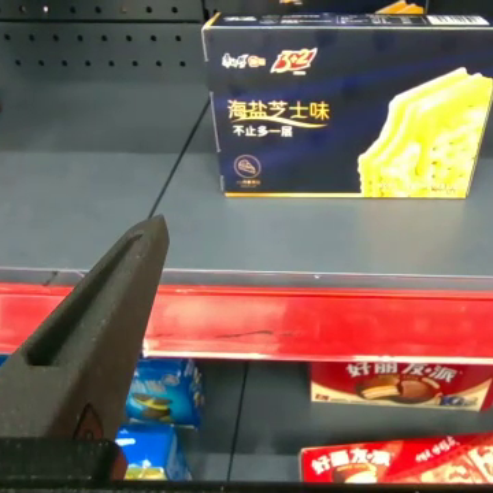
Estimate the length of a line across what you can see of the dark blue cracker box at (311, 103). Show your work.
Real span ≈ 16.6 cm
Edges: (211, 103), (492, 103)
Span in pixels = 492 − 211 = 281 px
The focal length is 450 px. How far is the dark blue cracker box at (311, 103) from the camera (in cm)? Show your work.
Depth = focal length × real span / span in pixels = 450 × 16.6 / 281 = 26.6 cm
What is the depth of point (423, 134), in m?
0.275
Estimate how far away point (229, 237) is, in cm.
26.7
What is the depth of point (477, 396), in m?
0.613
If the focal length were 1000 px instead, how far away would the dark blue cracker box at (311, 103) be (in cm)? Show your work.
Depth = focal length × real span / span in pixels = 1000 × 16.6 / 281 = 59.1 cm
